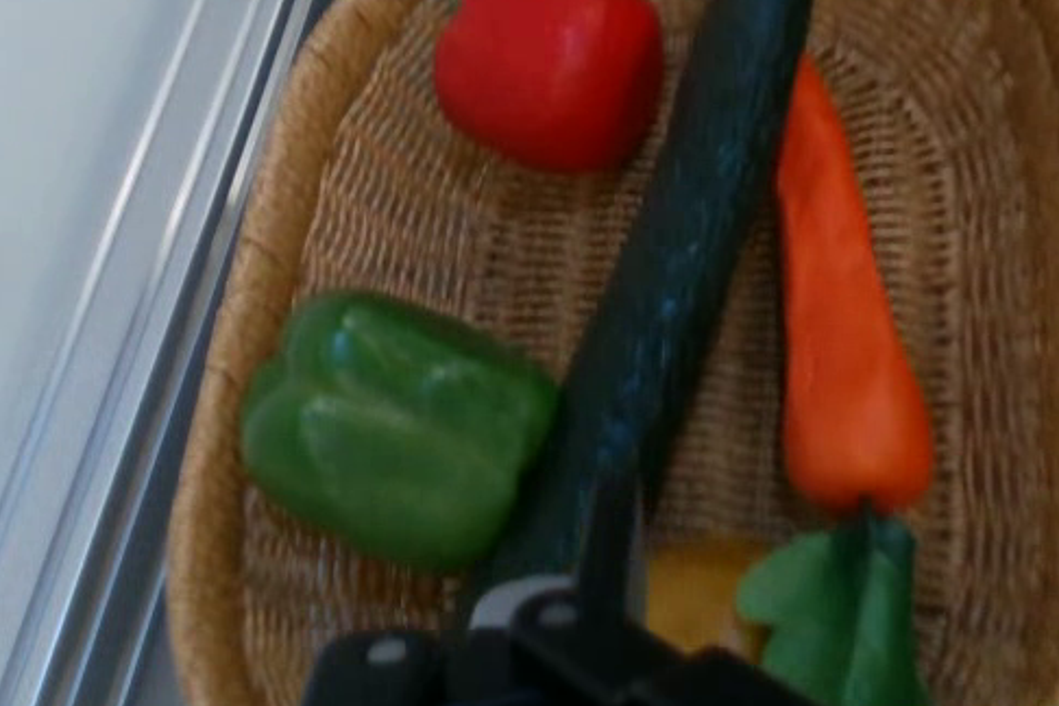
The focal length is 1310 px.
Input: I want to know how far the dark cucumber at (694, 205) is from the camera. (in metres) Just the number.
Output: 0.395
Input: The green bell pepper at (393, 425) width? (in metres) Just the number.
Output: 0.084
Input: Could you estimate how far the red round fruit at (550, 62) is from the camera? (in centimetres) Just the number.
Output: 41.7
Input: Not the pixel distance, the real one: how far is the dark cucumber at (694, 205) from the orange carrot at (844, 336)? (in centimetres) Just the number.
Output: 6.0
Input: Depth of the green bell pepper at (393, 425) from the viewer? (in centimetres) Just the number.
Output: 36.3
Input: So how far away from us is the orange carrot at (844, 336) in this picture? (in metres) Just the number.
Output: 0.383
